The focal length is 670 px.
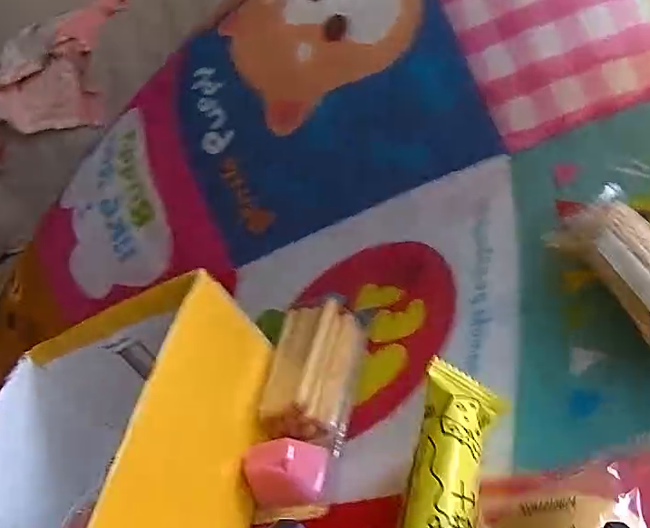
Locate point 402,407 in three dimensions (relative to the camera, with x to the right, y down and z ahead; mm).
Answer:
(32, 61, 283)

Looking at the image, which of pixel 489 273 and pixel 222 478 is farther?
pixel 489 273

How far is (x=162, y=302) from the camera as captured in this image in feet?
1.073

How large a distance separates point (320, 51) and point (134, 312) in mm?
181

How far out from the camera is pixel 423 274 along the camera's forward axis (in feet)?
1.118

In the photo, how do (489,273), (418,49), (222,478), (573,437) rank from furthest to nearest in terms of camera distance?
1. (418,49)
2. (489,273)
3. (222,478)
4. (573,437)

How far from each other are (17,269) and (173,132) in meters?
0.248

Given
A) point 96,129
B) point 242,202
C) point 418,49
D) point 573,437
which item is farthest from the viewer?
point 96,129

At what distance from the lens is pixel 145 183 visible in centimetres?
47.9

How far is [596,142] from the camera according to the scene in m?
0.317

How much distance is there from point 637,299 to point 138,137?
377 millimetres

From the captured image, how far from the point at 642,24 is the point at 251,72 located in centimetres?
23.2

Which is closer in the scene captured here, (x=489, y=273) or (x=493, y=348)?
(x=493, y=348)

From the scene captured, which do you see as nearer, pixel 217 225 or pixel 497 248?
pixel 497 248

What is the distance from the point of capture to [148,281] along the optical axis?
19.80 inches

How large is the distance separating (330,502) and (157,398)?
8.2cm

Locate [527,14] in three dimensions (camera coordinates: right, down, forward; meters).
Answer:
(0.099, -0.133, 0.328)

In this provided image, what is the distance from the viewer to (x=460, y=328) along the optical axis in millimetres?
297

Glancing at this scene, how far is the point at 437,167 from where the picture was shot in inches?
14.69

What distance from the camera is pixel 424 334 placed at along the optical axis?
12.19 inches

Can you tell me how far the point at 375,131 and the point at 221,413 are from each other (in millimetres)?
184

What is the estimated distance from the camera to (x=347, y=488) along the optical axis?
26.5 cm

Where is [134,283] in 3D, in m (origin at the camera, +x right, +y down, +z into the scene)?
(-0.147, 0.012, 0.511)
